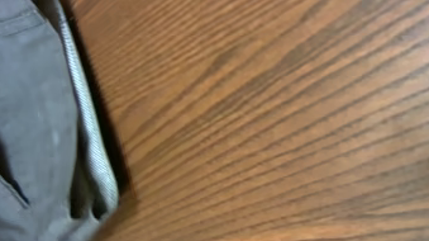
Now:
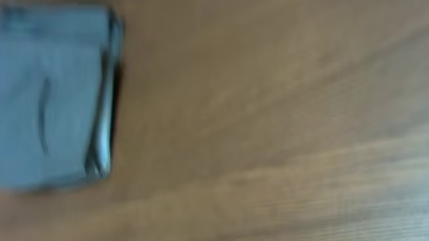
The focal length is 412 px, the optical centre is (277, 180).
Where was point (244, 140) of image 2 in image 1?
[143, 203]
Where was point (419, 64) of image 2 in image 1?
[385, 73]
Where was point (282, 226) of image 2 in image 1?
out of view
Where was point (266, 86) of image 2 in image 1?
[146, 115]
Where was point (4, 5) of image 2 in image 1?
out of view
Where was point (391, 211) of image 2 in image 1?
out of view
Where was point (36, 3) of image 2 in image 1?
out of view
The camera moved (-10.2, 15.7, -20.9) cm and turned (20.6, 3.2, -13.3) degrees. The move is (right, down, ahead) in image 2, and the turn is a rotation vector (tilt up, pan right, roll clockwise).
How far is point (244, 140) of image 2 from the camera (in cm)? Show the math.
Match in image 1: (143, 203)
Lens distortion: small
With the camera's turn undone = (143, 203) rotated by (-20.6, -3.2, 13.3) degrees = (85, 323)
Parallax in y = 323 - 140 = 183 px
Pixels from centre = 323 - 180 = 143 px
Depth = (focal length × move down - pixels from centre × move ahead) / parallax = (412 × 15.7 - 143 × (-20.9)) / 183 = (6468.4 - (-2988.7)) / 183 = 9457.1 / 183 = 51.7 cm
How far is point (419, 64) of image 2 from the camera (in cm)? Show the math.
Match in image 1: (385, 73)
Lens distortion: small
With the camera's turn undone = (385, 73) rotated by (-20.6, -3.2, 13.3) degrees = (363, 247)
Parallax in y = 247 - 64 = 183 px
Pixels from centre = 247 - 180 = 67 px
Depth = (focal length × move down - pixels from centre × move ahead) / parallax = (412 × 15.7 - 67 × (-20.9)) / 183 = (6468.4 - (-1400.3)) / 183 = 7868.7 / 183 = 43.0 cm
